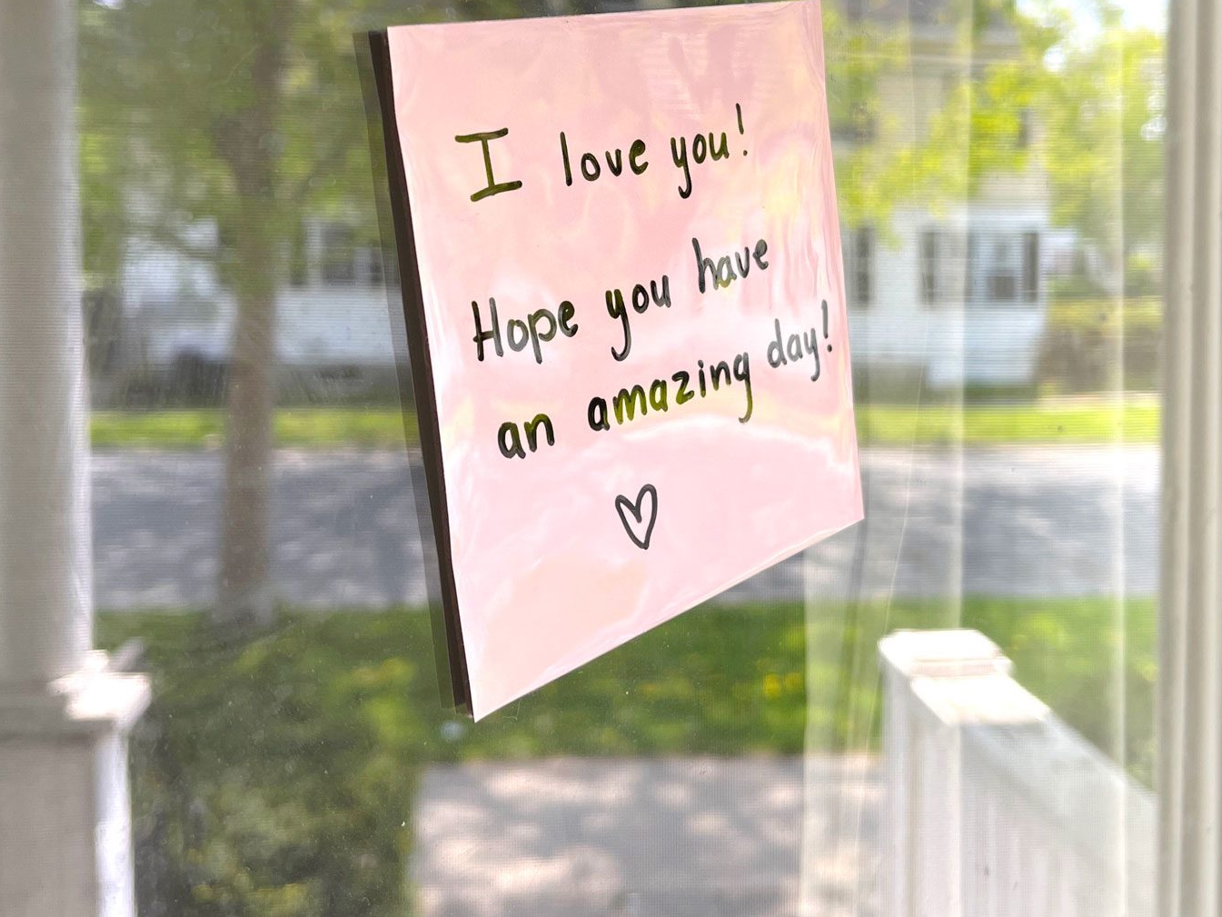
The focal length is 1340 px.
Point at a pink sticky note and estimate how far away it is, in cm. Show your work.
Position in the image: (551, 355)
Opposite edges: (605, 650), (632, 17)
Apparent size = √((632 − 605)² + (650 − 17)²) = 634 px
Actual size ≈ 7.6 cm
Depth = focal length × actual size / apparent size = 1340 × 7.6 / 634 = 16.1 cm
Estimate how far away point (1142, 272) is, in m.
0.175
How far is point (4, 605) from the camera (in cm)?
14.6
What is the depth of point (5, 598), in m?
0.146
